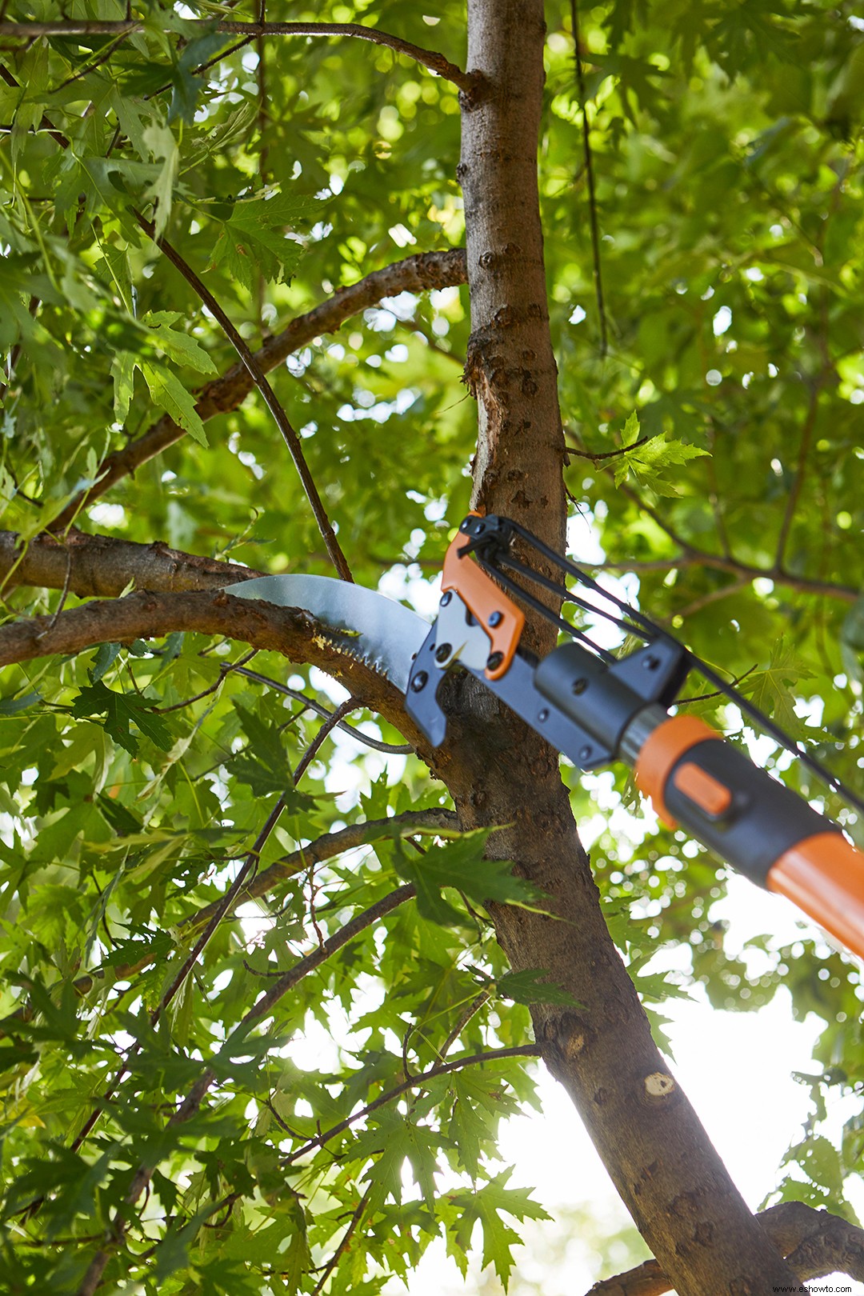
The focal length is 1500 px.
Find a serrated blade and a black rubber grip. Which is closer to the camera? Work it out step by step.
Serrated blade: at (350, 617), depth ≈ 169.3 cm
Black rubber grip: at (746, 811), depth ≈ 126.5 cm
Comparison: 126.5 < 169.3
Closer to the camera: black rubber grip
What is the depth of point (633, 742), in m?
1.327
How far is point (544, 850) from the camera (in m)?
1.647
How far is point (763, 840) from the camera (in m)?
1.257
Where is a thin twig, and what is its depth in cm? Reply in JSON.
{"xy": [217, 917], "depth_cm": 163.9}
